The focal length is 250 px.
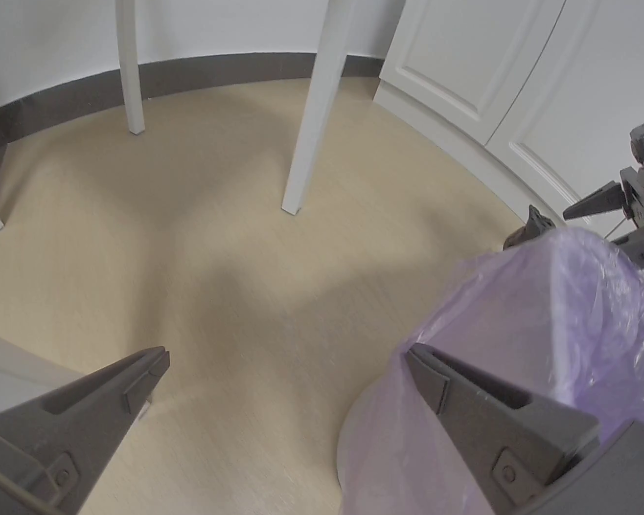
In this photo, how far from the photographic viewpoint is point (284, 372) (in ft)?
0.881

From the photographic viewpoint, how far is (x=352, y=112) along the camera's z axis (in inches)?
26.89

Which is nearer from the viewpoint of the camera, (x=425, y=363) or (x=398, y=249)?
(x=425, y=363)

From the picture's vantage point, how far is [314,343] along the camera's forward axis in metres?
0.297

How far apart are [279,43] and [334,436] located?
901 millimetres

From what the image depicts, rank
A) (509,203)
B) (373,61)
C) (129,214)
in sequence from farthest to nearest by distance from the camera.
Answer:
1. (373,61)
2. (509,203)
3. (129,214)

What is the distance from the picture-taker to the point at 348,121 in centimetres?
63.9

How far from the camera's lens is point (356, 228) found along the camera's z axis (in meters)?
0.419

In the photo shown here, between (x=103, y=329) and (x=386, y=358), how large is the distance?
1.110 feet

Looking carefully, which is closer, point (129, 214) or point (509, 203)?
point (129, 214)

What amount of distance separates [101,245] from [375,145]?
0.607 metres

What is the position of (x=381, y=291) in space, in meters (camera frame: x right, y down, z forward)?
(0.086, 0.049, 0.367)

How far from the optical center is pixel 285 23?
1.793 ft

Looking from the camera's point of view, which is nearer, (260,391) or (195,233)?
(260,391)

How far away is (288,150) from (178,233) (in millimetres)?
287

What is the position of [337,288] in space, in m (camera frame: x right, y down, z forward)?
(0.022, 0.042, 0.347)

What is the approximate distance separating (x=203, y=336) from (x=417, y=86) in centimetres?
81.7

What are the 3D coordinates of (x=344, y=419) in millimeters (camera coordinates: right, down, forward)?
(29, 177, 260)

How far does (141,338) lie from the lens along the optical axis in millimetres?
233

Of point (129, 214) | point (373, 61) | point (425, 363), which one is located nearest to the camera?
point (425, 363)

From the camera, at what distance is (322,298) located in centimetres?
33.3

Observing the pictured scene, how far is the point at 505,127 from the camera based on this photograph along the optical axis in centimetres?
53.8

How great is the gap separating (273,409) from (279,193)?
1.035 feet
